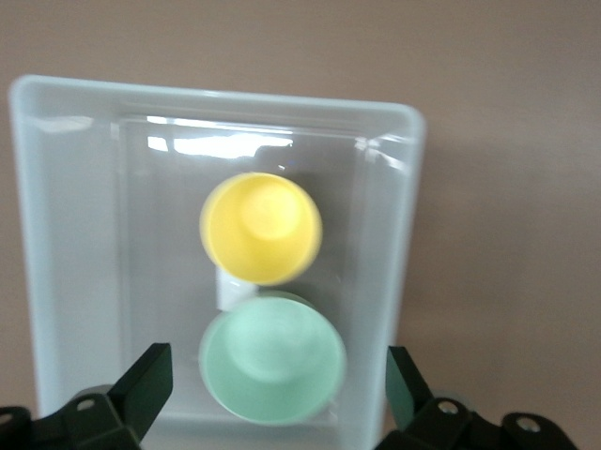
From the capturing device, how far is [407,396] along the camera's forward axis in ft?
0.393

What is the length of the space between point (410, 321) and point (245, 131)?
23.6cm

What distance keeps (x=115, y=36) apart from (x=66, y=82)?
4.67 inches

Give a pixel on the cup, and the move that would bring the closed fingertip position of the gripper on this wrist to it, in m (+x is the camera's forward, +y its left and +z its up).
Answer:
(262, 229), offset (0.154, 0.025, 0.062)

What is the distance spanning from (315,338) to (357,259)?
0.085 metres

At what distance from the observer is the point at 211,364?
0.316 m

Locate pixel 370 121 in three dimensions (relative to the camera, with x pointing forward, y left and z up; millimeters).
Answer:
(258, -47, 76)

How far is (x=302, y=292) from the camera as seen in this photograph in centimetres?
34.6

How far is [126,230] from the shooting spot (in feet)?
1.084

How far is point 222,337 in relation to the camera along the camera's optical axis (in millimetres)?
334

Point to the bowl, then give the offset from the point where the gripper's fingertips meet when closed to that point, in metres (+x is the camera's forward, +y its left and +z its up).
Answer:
[272, 358], offset (0.189, 0.020, -0.064)

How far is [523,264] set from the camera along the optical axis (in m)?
0.343

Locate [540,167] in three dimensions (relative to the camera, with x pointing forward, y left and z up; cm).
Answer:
(32.4, -21.3, 5.6)

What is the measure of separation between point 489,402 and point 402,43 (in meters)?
0.358

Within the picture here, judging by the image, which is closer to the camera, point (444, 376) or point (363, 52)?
point (363, 52)

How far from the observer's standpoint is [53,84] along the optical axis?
21.1 cm

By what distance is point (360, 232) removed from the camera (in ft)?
1.100

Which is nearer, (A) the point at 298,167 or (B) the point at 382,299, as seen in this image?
(B) the point at 382,299

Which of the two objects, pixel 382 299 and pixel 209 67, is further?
pixel 209 67
